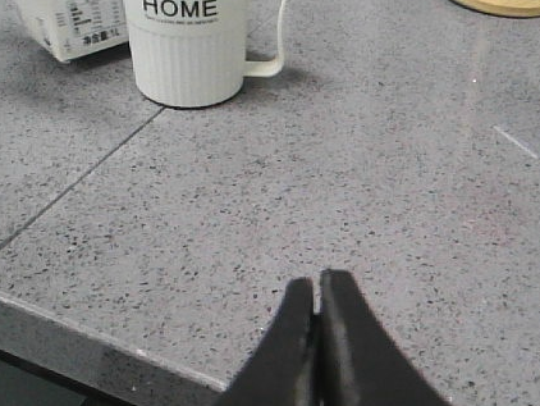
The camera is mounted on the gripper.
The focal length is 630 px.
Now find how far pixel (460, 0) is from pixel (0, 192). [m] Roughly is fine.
They're about 0.43 m apart.
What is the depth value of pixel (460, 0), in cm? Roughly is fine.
Roughly 57 cm.
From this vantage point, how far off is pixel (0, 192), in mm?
Its depth is about 355 mm.
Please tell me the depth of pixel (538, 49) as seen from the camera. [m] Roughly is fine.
The depth is 0.51 m.
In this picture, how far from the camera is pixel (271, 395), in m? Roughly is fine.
Roughly 0.08 m from the viewpoint.
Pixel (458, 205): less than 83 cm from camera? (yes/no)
yes
